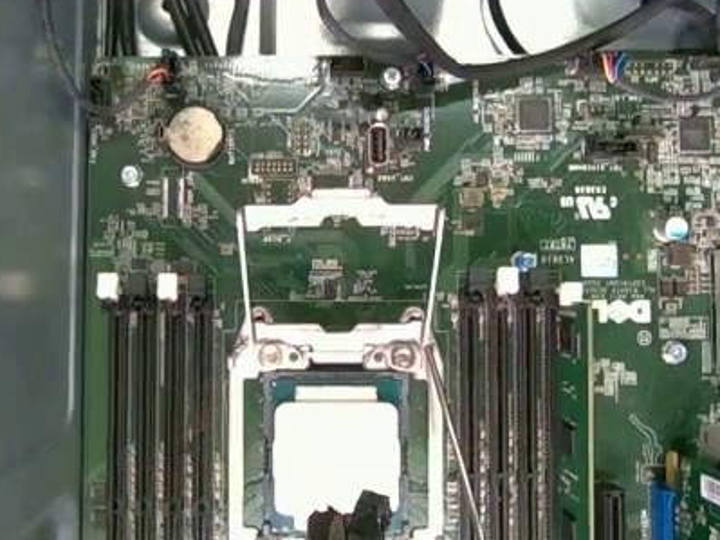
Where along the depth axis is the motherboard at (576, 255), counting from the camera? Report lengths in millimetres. Looks like 264 millimetres.
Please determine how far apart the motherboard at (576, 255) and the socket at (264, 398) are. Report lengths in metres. 0.123 metres or so.
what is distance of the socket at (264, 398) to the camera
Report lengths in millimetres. Looks like 255 millimetres.
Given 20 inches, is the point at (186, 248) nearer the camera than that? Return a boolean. true
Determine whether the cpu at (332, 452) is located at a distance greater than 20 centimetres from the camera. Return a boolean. true
